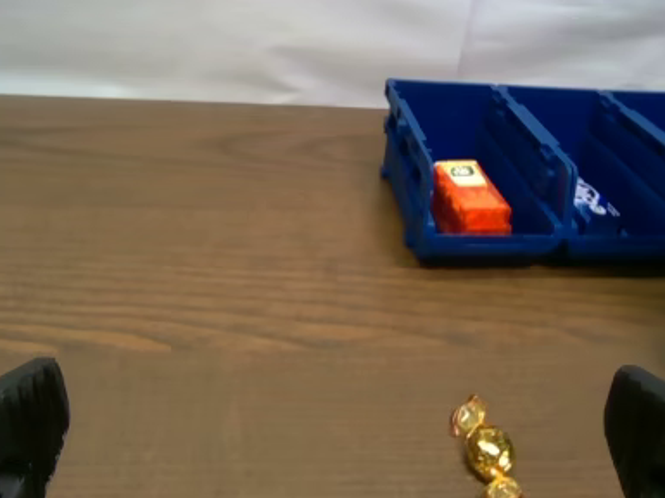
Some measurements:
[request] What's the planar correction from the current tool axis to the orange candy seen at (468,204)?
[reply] right: 8.2 cm, then down: 10.8 cm
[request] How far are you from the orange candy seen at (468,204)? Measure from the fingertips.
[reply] 31.0 cm
